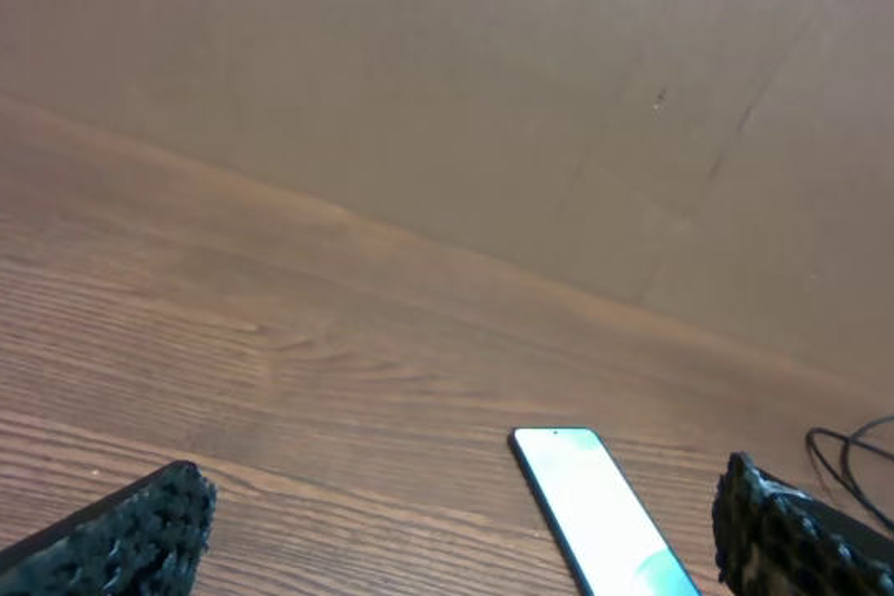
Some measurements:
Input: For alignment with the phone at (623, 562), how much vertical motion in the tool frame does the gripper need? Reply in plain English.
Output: Around 20.5 cm down, I think.
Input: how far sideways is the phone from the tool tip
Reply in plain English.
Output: 9.2 cm to the right to line up with the phone.
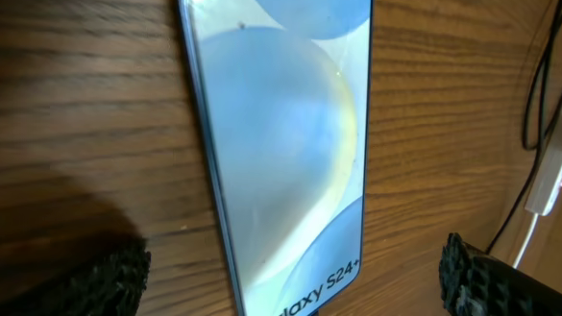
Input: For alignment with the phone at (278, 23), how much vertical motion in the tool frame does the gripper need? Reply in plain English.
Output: Around 6.3 cm up, I think.
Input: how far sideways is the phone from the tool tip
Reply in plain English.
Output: 0.5 cm to the left to line up with the phone.
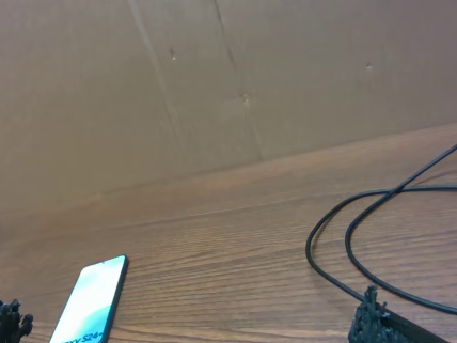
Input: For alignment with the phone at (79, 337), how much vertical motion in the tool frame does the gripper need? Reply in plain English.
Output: Around 23.6 cm down, I think.
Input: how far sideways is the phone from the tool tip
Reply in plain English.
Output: 12.1 cm to the left to line up with the phone.
